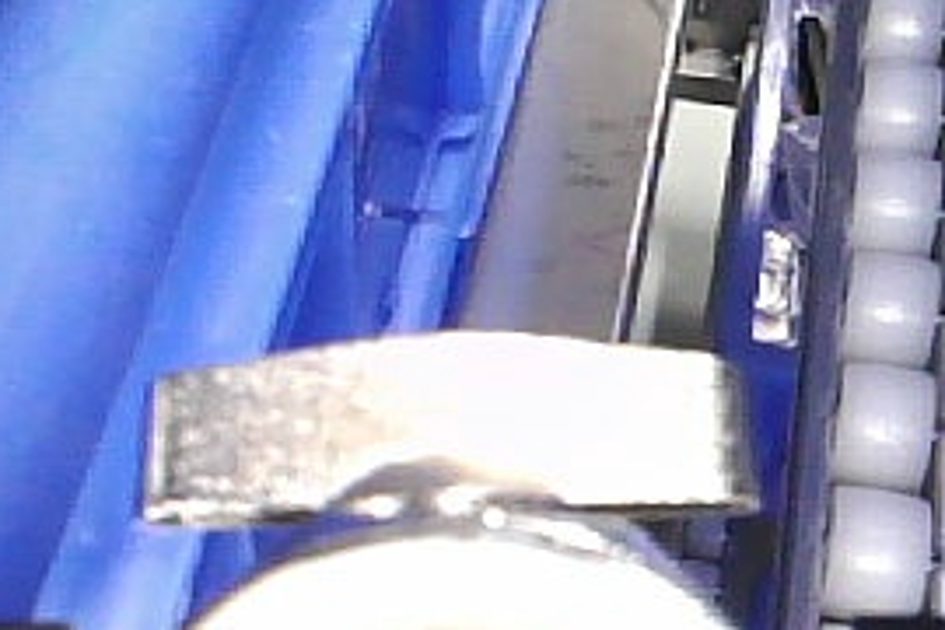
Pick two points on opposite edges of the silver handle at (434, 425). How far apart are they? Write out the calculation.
Actual size ≈ 4.3 cm
Edges: (149, 435), (740, 416)
Apparent size = √((740 - 149)² + (435 - 416)²) = 591 px
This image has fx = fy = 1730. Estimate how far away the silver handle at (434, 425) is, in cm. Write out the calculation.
Distance from the camera = focal length · actual size / apparent size = 1730 · 4.3 / 591 = 12.6 cm
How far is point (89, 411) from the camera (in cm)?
43.6
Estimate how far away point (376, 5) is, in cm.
27.3
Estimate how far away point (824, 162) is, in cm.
50.1
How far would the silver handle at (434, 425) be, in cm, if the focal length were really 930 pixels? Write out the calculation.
Distance from the camera = focal length · actual size / apparent size = 930 · 4.3 / 591 = 6.8 cm
